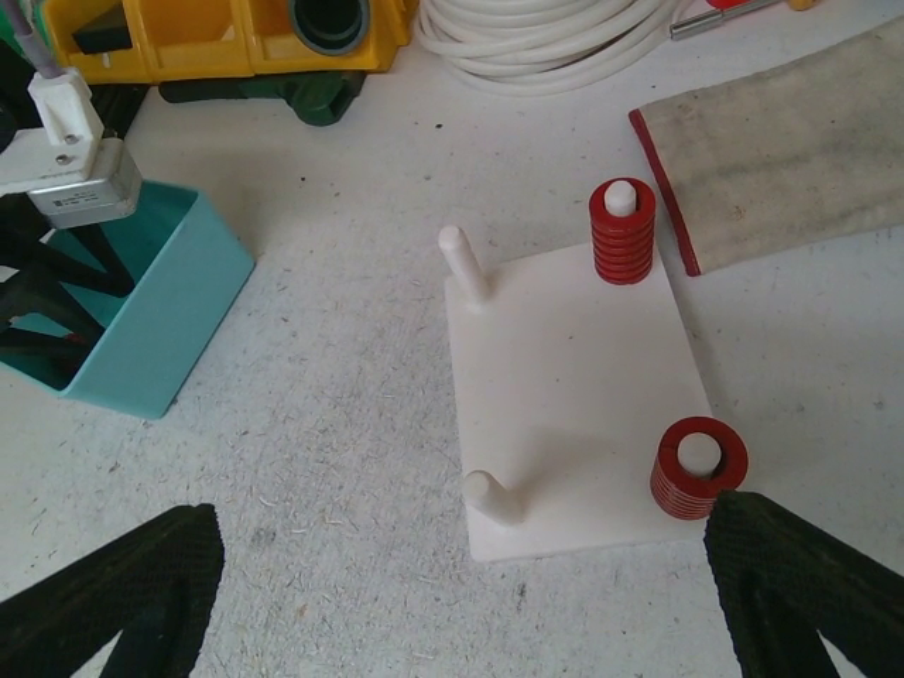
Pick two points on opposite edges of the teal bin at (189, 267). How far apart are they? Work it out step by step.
Actual span ≈ 13.5 cm
Opposite edges: (74, 398), (214, 212)
Apparent span = √((214 - 74)² + (398 - 212)²) = 233 px
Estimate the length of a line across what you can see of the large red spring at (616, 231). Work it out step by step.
Actual span ≈ 2.8 cm
Opposite edges: (592, 231), (653, 231)
Apparent span = 653 - 592 = 61 px
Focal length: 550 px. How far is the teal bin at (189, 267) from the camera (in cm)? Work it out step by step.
Distance = focal length · actual span / apparent span = 550 · 13.5 / 233 = 31.9 cm
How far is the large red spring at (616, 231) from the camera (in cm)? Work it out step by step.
Distance = focal length · actual span / apparent span = 550 · 2.8 / 61 = 25.2 cm
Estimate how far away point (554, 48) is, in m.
0.364
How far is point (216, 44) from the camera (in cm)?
46.3
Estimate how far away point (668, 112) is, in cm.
33.8
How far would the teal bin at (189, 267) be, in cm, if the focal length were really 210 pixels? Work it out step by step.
Distance = focal length · actual span / apparent span = 210 · 13.5 / 233 = 12.2 cm
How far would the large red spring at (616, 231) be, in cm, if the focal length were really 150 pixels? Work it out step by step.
Distance = focal length · actual span / apparent span = 150 · 2.8 / 61 = 6.9 cm
